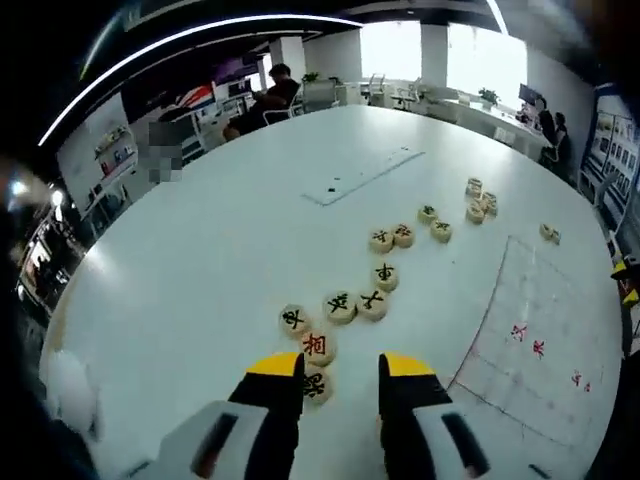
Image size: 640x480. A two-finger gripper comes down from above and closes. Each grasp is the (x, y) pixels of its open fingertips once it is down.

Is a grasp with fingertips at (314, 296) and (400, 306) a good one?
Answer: Yes

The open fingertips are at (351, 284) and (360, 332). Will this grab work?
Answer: Yes

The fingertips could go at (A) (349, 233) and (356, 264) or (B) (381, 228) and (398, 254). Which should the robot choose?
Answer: B

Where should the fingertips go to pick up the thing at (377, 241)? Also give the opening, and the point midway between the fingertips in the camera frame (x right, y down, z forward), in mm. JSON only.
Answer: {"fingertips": [[353, 247], [424, 234]], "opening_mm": 83, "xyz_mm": [59, -20, 221]}

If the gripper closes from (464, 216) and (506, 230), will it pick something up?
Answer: No

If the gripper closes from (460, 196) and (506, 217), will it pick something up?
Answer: Yes

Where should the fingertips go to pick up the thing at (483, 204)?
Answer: [[459, 199], [503, 208]]

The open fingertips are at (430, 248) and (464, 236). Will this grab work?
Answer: No

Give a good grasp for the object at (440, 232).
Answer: [[418, 228], [446, 221]]

